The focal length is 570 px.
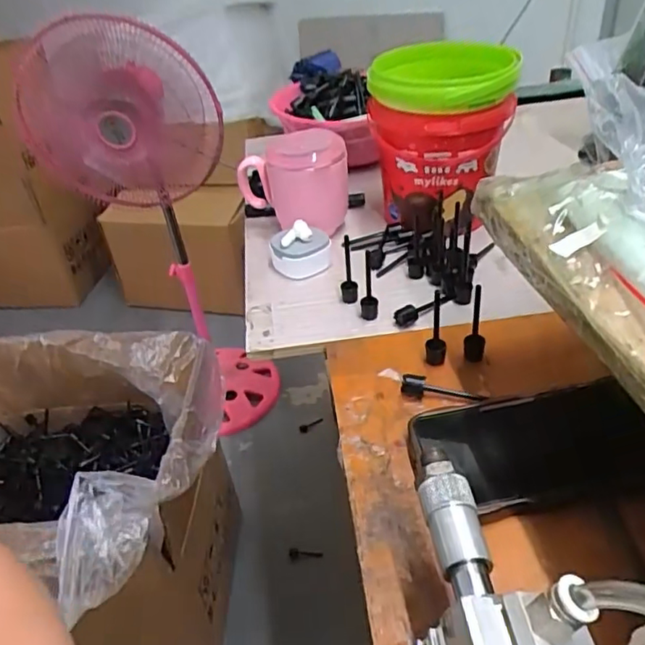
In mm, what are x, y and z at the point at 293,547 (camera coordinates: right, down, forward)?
(-55, 433, 1106)

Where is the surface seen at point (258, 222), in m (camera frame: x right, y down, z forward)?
(-0.071, -0.111, 0.634)

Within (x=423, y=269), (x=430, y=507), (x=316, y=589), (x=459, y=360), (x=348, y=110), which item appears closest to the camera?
(x=430, y=507)

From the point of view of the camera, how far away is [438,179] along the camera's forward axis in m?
0.524

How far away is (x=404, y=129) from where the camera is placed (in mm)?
509

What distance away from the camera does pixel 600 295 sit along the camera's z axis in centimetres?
25.9

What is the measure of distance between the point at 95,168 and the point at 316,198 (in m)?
0.599

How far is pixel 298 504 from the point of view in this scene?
1.189 meters

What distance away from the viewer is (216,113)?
0.991 meters

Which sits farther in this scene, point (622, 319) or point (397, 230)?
point (397, 230)

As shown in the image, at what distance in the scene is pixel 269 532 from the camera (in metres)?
1.139

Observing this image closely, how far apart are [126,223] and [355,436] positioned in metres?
1.423

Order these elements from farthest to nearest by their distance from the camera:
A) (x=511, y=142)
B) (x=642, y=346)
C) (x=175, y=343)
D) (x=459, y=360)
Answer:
(x=175, y=343) → (x=511, y=142) → (x=459, y=360) → (x=642, y=346)

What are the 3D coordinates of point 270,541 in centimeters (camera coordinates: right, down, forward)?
(-10.1, 42.7, 111.9)

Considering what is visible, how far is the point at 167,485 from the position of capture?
2.246 feet

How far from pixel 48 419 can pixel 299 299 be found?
716 millimetres

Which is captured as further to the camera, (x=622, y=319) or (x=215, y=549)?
(x=215, y=549)

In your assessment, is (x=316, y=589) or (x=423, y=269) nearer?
(x=423, y=269)

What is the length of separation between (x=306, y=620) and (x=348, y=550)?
0.143 metres

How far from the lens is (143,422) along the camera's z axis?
1009 millimetres

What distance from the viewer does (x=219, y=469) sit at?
1014 millimetres

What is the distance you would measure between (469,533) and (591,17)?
1.720 m

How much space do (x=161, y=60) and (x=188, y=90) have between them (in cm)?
6.2
